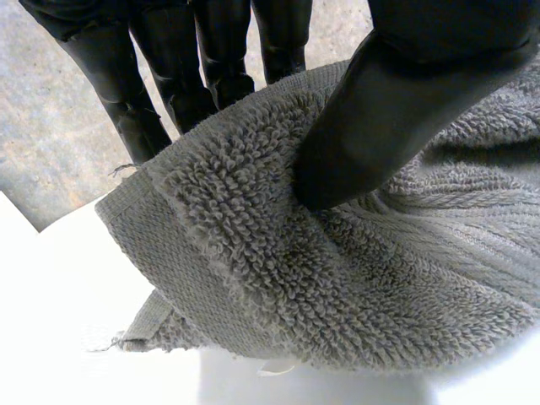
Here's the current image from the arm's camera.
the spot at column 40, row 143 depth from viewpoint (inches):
22.9
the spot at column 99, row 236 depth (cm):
50.3
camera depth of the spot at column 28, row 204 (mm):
610
